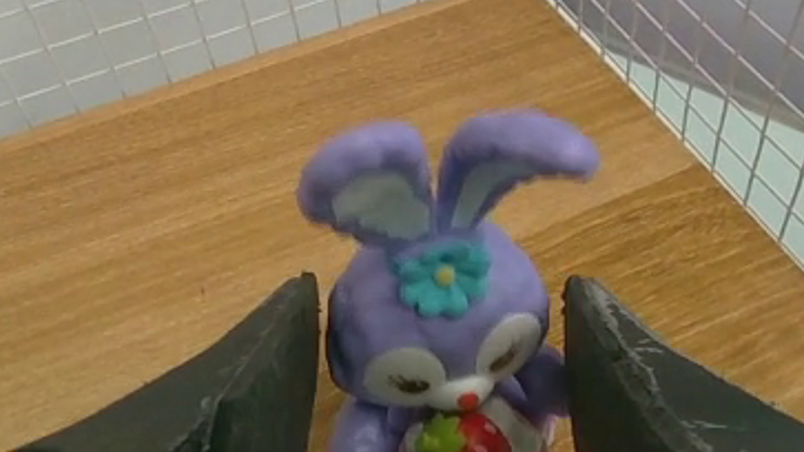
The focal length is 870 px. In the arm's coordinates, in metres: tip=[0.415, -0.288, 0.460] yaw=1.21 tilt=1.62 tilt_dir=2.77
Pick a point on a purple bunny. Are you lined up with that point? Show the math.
Purple bunny: at (441, 366)
Where the gripper would land if lowered straight down: (449, 399)
Offset right in the picture ≈ 0.001 m
Offset up in the picture ≈ -0.019 m (measured in the arm's xy plane; from this camera angle, the point appears above the landing spot)
Picture right, in the arm's axes = (cos(yaw), sin(yaw)) = (cos(1.21), sin(1.21)) = (0.353, 0.936)
Picture up, in the arm's axes = (-sin(yaw), cos(yaw)) = (-0.936, 0.353)
Move = offset right × picture right + offset up × picture up = 0.001 × (0.353, 0.936) + (-0.019) × (-0.936, 0.353) = (0.018, -0.006) m
Goal = tip + move = (0.415, -0.288) + (0.018, -0.006) = (0.433, -0.294) m
Distance to move = √(0.018² + (-0.006)²) = 0.019 m
Lined up (within 0.02 m)? 0.019 < 0.02, so yes
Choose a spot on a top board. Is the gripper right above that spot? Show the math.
Top board: at (65, 255)
Where the gripper would land if lowered straight down: (449, 399)
Offset right in the picture ≈ -0.091 m
Offset up in the picture ≈ 0.039 m
Picture right, in the arm's axes = (cos(yaw), sin(yaw)) = (cos(1.21), sin(1.21)) = (0.353, 0.936)
Picture up, in the arm's axes = (-sin(yaw), cos(yaw)) = (-0.936, 0.353)
Move = offset right × picture right + offset up × picture up = -0.091 × (0.353, 0.936) + 0.039 × (-0.936, 0.353) = (-0.069, -0.071) m
Goal = tip + move = (0.415, -0.288) + (-0.069, -0.071) = (0.346, -0.359) m
Distance to move = √((-0.069)² + (-0.071)²) = 0.099 m
Lined up (within 0.02 m)? 0.099 ≥ 0.02, so no
